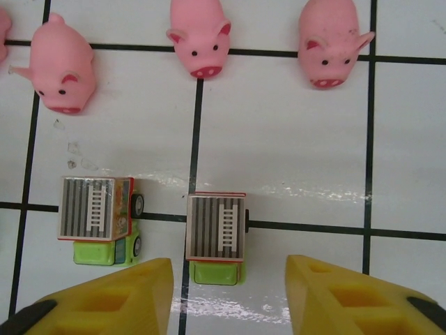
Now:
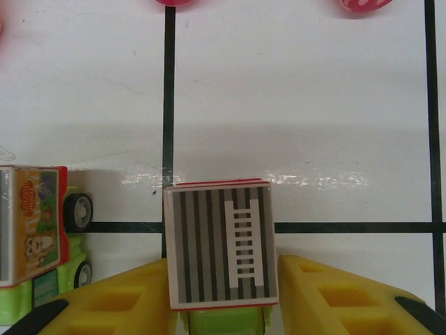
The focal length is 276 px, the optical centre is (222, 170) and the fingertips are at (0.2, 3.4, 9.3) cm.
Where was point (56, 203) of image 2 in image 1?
[128, 199]
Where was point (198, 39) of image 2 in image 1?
[217, 99]
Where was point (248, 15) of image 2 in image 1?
[250, 85]
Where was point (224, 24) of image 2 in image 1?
[234, 90]
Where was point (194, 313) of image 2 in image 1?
[197, 265]
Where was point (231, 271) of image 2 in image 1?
[219, 242]
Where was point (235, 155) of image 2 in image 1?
[236, 176]
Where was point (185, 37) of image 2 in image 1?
[209, 97]
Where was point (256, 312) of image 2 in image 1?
[232, 268]
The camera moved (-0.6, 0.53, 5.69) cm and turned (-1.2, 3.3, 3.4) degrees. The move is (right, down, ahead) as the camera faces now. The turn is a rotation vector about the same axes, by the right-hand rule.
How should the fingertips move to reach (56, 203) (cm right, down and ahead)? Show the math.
In image 1: (128, 199)
Lens distortion: small
With the camera's turn undone = (128, 199) rotated by (1.2, -3.3, -3.4) degrees = (112, 200)
Disparity in x = 112 - 56 = 56 px
Pixels from centre = 112 - 222 = -110 px
Depth = (focal length · move right - pixels from centre · move ahead) / disparity = (276 · (-0.6) - (-110) · 5.69) / 56 = (-165.6 - (-625.9)) / 56 = 460.3 / 56 = 8.2 cm
Right of the camera = (x - centre x) · depth / focal length = (56 - 222) · 8.2 / 276 = -4.9 cm
Down from the camera = (y - centre y) · depth / focal length = (203 - 170) · 8.2 / 276 = 1.0 cm
From the fingertips = (right, down, depth) - fingertips = (-4.9, 1.0, 8.2) - (0.2, 3.4, 9.3) = (-5.1, -2.4, -1.1) cm
Between the fingers? no
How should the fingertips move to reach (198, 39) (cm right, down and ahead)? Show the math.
In image 1: (217, 99)
Lens distortion: small
With the camera's turn undone = (217, 99) rotated by (1.2, -3.3, -3.4) degrees = (197, 93)
Disparity in y = 93 - 39 = 54 px
Pixels from centre = 93 - 170 = -77 px
Depth = (focal length · move down - pixels from centre · move ahead) / disparity = (276 · 0.53 - (-77) · 5.69) / 54 = (146.28 - (-438.13)) / 54 = 584.41 / 54 = 10.8 cm
Right of the camera = (x - centre x) · depth / focal length = (198 - 222) · 10.8 / 276 = -0.9 cm
Down from the camera = (y - centre y) · depth / focal length = (39 - 170) · 10.8 / 276 = -5.1 cm
From the fingertips = (right, down, depth) - fingertips = (-0.9, -5.1, 10.8) - (0.2, 3.4, 9.3) = (-1.1, -8.5, 1.5) cm
Between the fingers? no
